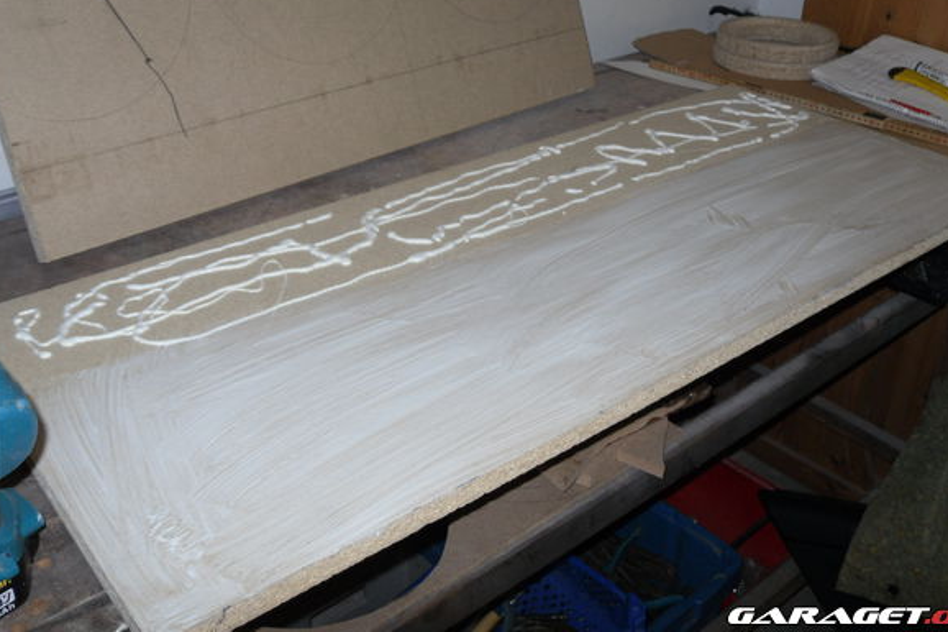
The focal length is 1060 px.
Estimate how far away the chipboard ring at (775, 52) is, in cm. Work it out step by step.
Edge pixels: (713, 42), (838, 53)
Real span ≈ 22.1 cm
Span in pixels = sqrt((838 - 713)^2 + (53 - 42)^2) = 125 px
Distance = focal length * real span / span in pixels = 1060 * 22.1 / 125 = 187.4 cm
